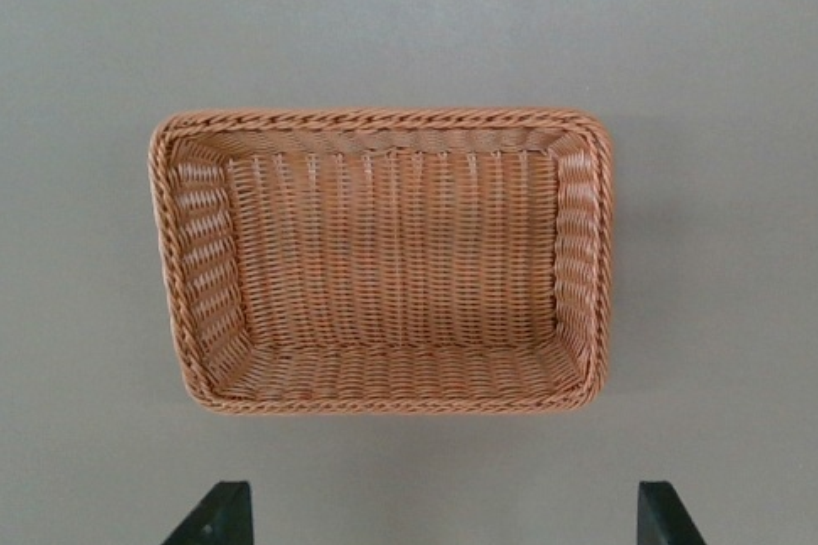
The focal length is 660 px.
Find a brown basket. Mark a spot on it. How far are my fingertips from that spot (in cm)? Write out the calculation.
Where the fingertips would meet: pixel (446, 496), depth ≈ 16.4 cm
Brown basket: pixel (383, 134), depth ≈ 49.7 cm
Ahead = object depth - fingertip depth = 49.7 - 16.4 = 33.3 cm
Right of the fingertips ≈ -6.9 cm
Down from the fingertips ≈ -14.9 cm
Distance = √(ahead² + right² + down²) = √(33.3² + (-6.9)² + (-14.9)²) = 37.1 cm
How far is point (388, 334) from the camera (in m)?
0.580
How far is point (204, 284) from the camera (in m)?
0.528
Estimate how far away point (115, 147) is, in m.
0.536
